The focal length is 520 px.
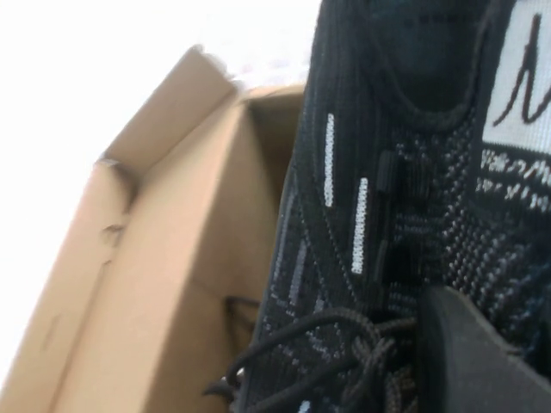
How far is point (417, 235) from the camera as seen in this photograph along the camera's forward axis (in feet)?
0.446

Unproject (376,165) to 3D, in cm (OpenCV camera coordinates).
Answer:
(2.7, -1.4, 13.8)

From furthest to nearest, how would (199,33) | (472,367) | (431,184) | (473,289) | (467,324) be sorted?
(199,33), (431,184), (473,289), (467,324), (472,367)

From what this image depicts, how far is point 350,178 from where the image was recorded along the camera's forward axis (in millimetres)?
137

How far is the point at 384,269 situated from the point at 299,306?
24mm

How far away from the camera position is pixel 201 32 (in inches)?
23.94

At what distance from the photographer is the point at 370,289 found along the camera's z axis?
136 mm

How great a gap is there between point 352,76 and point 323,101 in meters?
0.010

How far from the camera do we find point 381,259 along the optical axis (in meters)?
0.137

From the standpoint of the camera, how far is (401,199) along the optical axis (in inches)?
5.40

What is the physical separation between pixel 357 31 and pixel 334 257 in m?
0.060

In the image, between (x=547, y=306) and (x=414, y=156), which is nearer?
(x=547, y=306)

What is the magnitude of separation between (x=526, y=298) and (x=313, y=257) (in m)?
0.053

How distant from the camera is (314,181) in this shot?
0.137 m

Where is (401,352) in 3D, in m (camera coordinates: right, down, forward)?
(0.029, 0.030, 0.116)

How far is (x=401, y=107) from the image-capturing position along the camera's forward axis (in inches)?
5.34

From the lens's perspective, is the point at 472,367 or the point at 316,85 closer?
the point at 472,367

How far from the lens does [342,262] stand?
136 mm

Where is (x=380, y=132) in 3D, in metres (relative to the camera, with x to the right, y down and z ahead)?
(0.028, -0.023, 0.138)

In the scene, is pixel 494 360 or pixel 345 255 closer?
pixel 494 360

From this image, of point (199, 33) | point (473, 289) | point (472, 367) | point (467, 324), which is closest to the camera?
point (472, 367)
